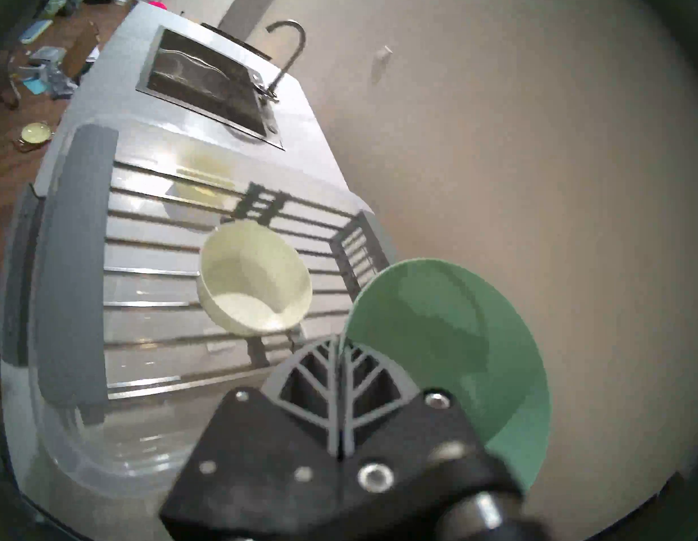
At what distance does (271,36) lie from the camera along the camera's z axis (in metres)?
2.037

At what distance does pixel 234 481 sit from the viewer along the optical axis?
0.160ft

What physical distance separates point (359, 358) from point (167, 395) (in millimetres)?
328

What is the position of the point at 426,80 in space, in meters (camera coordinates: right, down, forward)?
(0.340, -0.823, 1.104)

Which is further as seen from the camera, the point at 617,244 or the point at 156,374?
the point at 617,244

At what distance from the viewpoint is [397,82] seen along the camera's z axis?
3.946ft

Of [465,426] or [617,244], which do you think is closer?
[465,426]

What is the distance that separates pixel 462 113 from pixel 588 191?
54.3cm

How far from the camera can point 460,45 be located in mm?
996

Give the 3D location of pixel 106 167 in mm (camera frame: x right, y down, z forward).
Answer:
(-180, -76, 173)

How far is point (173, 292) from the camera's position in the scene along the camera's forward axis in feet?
1.258

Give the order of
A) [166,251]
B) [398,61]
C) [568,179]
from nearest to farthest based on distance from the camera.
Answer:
[166,251] < [568,179] < [398,61]

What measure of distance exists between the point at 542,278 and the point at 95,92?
127.5cm

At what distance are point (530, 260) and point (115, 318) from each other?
1032 mm

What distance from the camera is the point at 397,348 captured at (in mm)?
192

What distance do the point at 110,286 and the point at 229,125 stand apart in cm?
57.6

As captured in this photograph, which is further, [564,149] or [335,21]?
[335,21]

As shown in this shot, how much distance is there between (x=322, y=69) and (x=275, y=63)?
66.4cm

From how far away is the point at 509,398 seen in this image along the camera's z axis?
0.562 ft

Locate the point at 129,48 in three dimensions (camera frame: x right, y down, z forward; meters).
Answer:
(-0.620, -0.626, 0.580)

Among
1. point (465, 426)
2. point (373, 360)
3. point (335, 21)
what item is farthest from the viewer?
point (335, 21)

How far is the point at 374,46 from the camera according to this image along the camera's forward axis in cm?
130.5

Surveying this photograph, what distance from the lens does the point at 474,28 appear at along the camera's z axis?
95.0 centimetres
